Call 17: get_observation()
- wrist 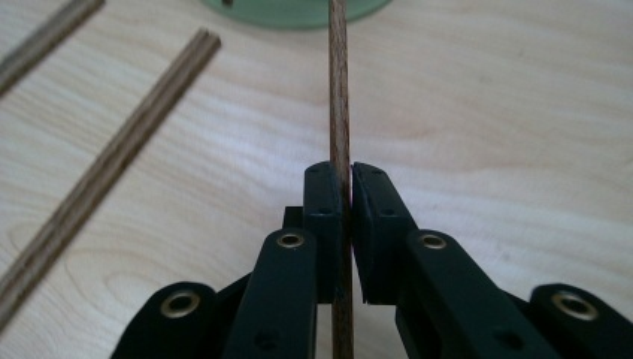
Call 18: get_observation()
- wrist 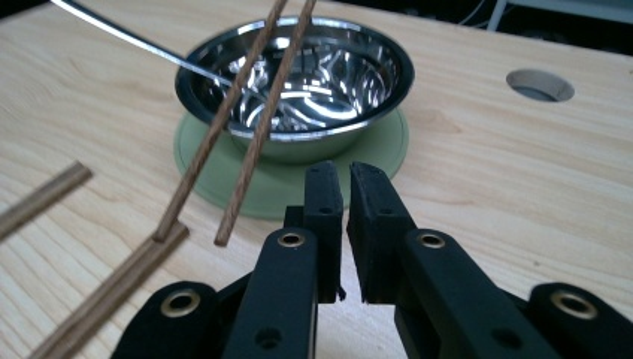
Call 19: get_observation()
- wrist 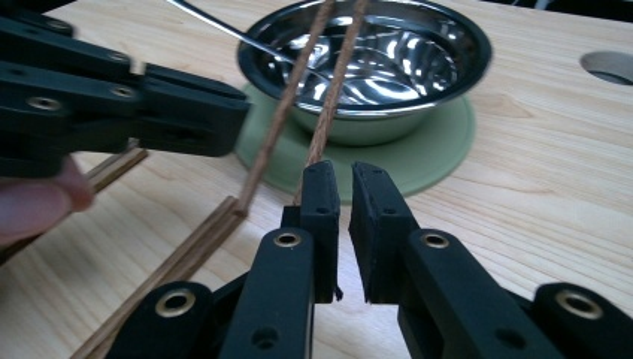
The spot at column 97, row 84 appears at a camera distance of 10 cm.
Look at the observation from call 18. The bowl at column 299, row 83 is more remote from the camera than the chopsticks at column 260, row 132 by 9 cm.
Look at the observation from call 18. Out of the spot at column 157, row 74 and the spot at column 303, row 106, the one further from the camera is the spot at column 157, row 74.
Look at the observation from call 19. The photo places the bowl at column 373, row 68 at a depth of 23 cm.
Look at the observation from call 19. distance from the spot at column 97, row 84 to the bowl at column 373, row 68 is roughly 17 cm
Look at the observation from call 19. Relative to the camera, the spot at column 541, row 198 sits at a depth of 17 cm.
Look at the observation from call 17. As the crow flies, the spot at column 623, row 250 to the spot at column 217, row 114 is 20 cm.
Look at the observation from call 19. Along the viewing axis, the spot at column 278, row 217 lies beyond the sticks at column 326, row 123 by 3 cm.
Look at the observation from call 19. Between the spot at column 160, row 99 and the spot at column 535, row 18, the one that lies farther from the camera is the spot at column 535, row 18.
